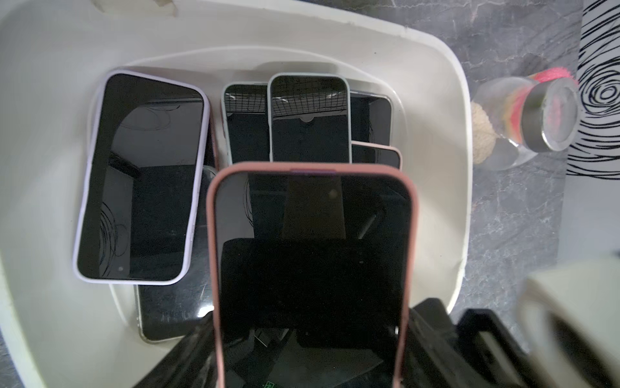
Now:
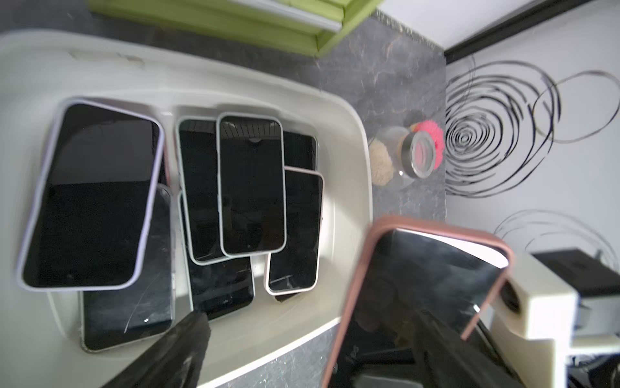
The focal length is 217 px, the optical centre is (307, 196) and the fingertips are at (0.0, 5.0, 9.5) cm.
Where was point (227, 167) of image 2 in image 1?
[279, 148]
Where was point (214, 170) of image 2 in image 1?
[266, 149]
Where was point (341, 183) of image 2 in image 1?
[423, 163]
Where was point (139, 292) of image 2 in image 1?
[191, 286]
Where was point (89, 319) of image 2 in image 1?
[145, 311]
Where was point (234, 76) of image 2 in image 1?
[289, 15]
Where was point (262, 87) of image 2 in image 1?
[325, 31]
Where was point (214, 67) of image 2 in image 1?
[264, 4]
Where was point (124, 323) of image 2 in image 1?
[178, 316]
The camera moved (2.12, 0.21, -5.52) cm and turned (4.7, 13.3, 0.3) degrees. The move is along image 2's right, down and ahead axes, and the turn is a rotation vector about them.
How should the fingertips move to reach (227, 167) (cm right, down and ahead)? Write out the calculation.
In image 1: (279, 148)
Lens distortion: small
Without the rotation = (279, 148) rotated by (-4.7, -13.3, -0.3) degrees = (226, 164)
Shift in y = 164 - 167 = -3 px, too small to triangulate
Depth ≈ 24.1 cm
Right of the camera ≈ -9.0 cm
Down from the camera ≈ -3.0 cm
From the fingertips = (right, down, depth) - fingertips = (-9.0, -3.0, 24.1) - (0.0, 5.0, 9.5) = (-9.0, -8.0, 14.6) cm
Would the fingertips close on that exact spot? no
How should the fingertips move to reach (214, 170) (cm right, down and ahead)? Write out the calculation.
In image 1: (266, 149)
Lens distortion: small
Without the rotation = (266, 149) rotated by (-4.7, -13.3, -0.3) degrees = (211, 165)
Shift in y = 165 - 170 = -5 px, too small to triangulate
Depth ≈ 24.2 cm
Right of the camera ≈ -10.4 cm
Down from the camera ≈ -2.7 cm
From the fingertips = (right, down, depth) - fingertips = (-10.4, -2.7, 24.2) - (0.0, 5.0, 9.5) = (-10.4, -7.7, 14.7) cm
Would the fingertips close on that exact spot? no
